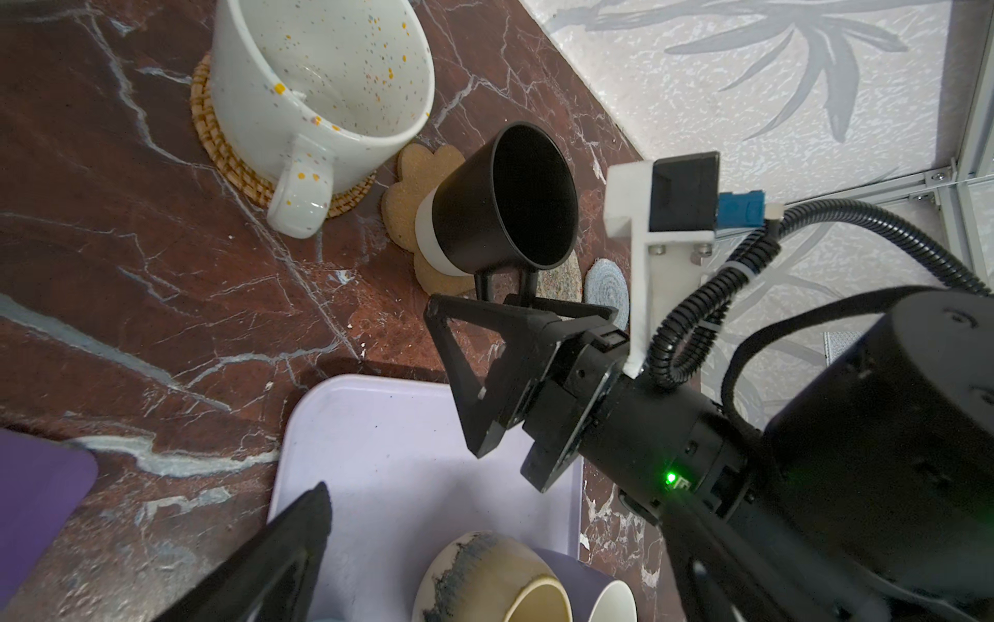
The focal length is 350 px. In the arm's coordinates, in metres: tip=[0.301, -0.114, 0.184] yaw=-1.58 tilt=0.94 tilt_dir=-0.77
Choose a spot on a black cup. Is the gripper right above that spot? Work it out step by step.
Black cup: at (492, 229)
Going straight down, the gripper lands at: (303, 432)
Error right in the picture ≈ 0.068 m
Error up in the picture ≈ 0.113 m
Picture right, in the arm's axes = (cos(yaw), sin(yaw)) = (cos(-1.58), sin(-1.58)) = (-0.009, -1.000)
Picture up, in the arm's axes = (-sin(yaw), cos(yaw)) = (1.000, -0.009)
Move = error right · picture right + error up · picture up = 0.068 · (-0.009, -1.000) + 0.113 · (1.000, -0.009) = (0.112, -0.069) m
Goal = tip + move = (0.301, -0.114) + (0.112, -0.069) = (0.413, -0.183) m
Length of the move = √(0.112² + (-0.069)²) = 0.132 m
Lined up (within 0.02 m)? 0.132 ≥ 0.02, so no
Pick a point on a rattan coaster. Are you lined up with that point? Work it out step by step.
Rattan coaster: at (257, 188)
Going straight down, the gripper lands at: (303, 432)
Error right in the picture ≈ -0.037 m
Error up in the picture ≈ 0.136 m
Picture right, in the arm's axes = (cos(yaw), sin(yaw)) = (cos(-1.58), sin(-1.58)) = (-0.009, -1.000)
Picture up, in the arm's axes = (-sin(yaw), cos(yaw)) = (1.000, -0.009)
Move = error right · picture right + error up · picture up = -0.037 · (-0.009, -1.000) + 0.136 · (1.000, -0.009) = (0.136, 0.036) m
Goal = tip + move = (0.301, -0.114) + (0.136, 0.036) = (0.437, -0.078) m
Length of the move = √(0.136² + 0.036²) = 0.141 m
Lined up (within 0.02 m)? 0.141 ≥ 0.02, so no
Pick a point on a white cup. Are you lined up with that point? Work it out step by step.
White cup: at (322, 72)
Going straight down, the gripper lands at: (303, 432)
Error right in the picture ≈ -0.011 m, after correcting for the viewing angle (in raw pixels, the point is right of the landing spot)
Error up in the picture ≈ 0.214 m
Picture right, in the arm's axes = (cos(yaw), sin(yaw)) = (cos(-1.58), sin(-1.58)) = (-0.009, -1.000)
Picture up, in the arm's axes = (-sin(yaw), cos(yaw)) = (1.000, -0.009)
Move = error right · picture right + error up · picture up = -0.011 · (-0.009, -1.000) + 0.214 · (1.000, -0.009) = (0.214, 0.009) m
Goal = tip + move = (0.301, -0.114) + (0.214, 0.009) = (0.515, -0.105) m
Length of the move = √(0.214² + 0.009²) = 0.214 m
Lined up (within 0.02 m)? 0.214 ≥ 0.02, so no
